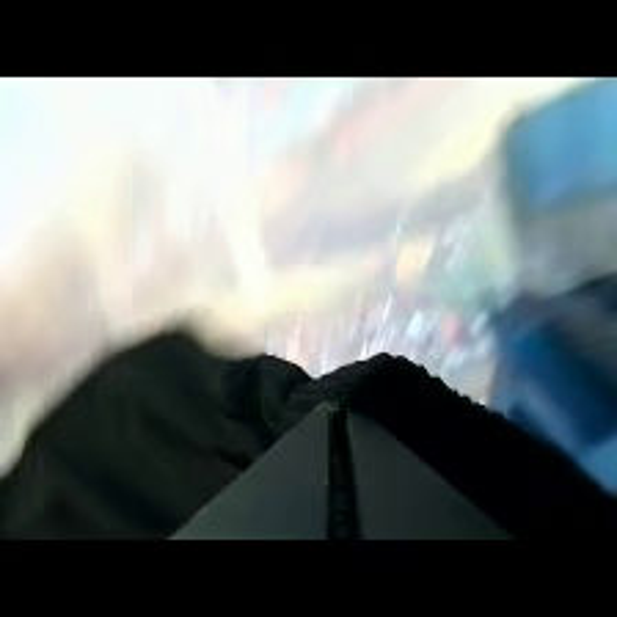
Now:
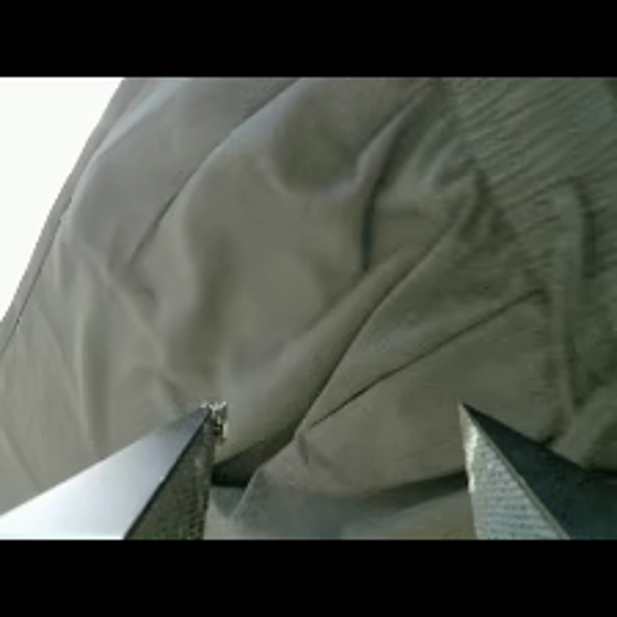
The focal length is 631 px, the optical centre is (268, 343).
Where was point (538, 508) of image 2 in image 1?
on the gripper
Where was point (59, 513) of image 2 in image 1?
on the gripper
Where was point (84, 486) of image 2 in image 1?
on the gripper
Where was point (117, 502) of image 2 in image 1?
on the gripper
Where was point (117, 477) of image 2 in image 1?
on the gripper
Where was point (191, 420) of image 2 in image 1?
on the gripper
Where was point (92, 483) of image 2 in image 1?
on the gripper
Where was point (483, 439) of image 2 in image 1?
on the gripper
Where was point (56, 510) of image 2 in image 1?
on the gripper
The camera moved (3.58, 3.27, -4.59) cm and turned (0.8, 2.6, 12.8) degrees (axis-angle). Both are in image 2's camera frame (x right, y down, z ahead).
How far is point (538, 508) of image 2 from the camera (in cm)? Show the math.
In image 1: it moves with the camera, so can't triangulate
Estimated depth ≈ 11.9 cm
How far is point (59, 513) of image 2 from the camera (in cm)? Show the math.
In image 1: it moves with the camera, so can't triangulate
Estimated depth ≈ 10.7 cm
